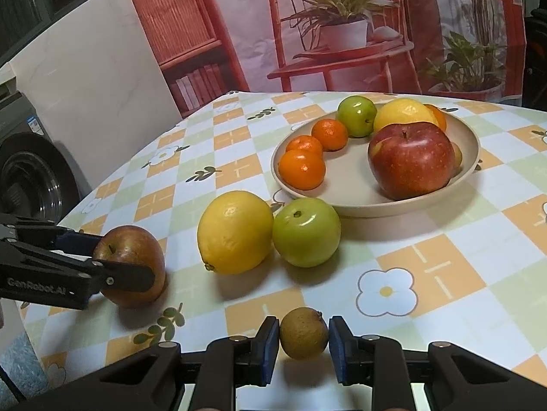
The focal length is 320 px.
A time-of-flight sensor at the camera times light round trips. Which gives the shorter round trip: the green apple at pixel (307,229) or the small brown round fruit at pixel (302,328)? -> the small brown round fruit
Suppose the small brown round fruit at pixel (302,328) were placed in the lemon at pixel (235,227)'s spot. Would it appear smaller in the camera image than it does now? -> yes
